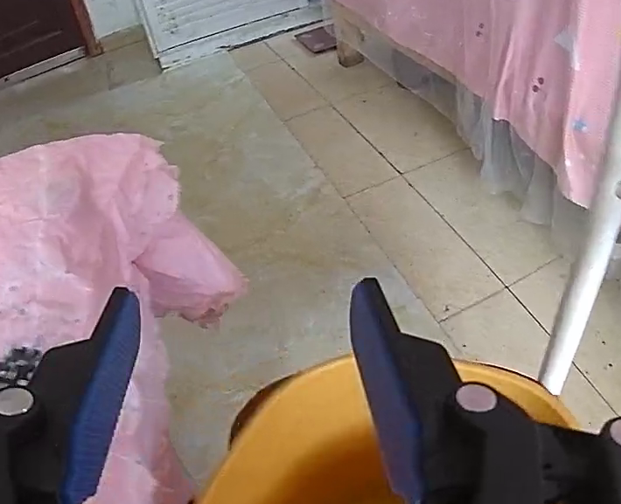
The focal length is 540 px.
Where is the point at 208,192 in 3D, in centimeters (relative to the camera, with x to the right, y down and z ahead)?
(-30.9, -17.9, 160.4)

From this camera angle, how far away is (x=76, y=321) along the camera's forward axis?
0.850 ft

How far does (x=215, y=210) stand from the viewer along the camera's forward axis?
60.45 inches

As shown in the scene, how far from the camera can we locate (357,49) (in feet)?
6.60

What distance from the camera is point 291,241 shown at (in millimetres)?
1394

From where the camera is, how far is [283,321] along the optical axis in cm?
121.0

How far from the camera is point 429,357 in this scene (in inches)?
3.81

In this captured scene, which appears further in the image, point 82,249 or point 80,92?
point 80,92

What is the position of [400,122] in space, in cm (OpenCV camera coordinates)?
(29.9, -41.4, 170.4)

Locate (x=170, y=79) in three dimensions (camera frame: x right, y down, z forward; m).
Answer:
(-0.625, -0.767, 2.255)

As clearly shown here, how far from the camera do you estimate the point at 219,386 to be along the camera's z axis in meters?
1.11

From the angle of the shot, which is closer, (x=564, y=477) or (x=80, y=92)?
(x=564, y=477)

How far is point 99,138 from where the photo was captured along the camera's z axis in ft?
1.31

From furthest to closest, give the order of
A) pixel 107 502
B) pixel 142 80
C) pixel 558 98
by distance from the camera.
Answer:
pixel 142 80, pixel 558 98, pixel 107 502

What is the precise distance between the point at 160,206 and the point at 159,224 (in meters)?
0.02

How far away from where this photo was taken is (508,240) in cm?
126.8

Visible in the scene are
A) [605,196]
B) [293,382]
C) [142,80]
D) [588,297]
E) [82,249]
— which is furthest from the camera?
[142,80]

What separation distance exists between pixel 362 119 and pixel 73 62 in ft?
6.11

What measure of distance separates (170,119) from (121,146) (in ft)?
5.50

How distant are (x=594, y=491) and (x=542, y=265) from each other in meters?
1.23

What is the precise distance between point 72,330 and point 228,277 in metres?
0.27

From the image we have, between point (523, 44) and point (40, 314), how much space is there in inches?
45.32

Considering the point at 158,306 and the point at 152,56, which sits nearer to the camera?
the point at 158,306
